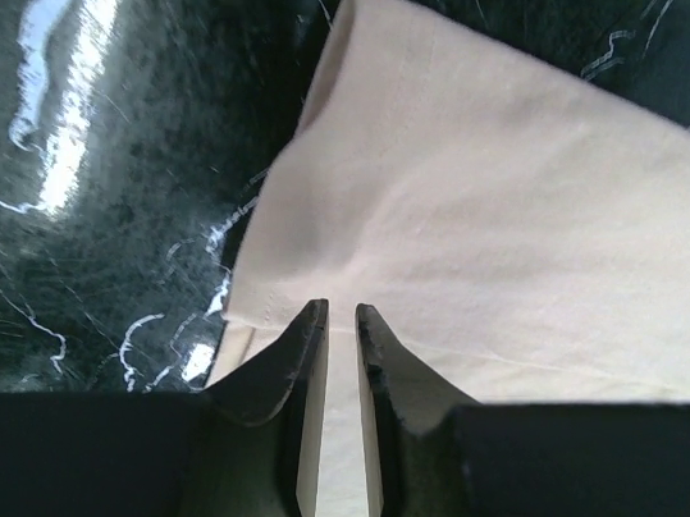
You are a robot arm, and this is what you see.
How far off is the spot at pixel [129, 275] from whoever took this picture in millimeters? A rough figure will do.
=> 159
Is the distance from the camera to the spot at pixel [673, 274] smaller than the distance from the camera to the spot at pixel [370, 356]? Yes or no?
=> No.
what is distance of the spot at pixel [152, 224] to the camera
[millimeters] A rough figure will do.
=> 150
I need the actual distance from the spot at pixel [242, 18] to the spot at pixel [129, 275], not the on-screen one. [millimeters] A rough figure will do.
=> 86
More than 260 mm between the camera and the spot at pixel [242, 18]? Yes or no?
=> No.
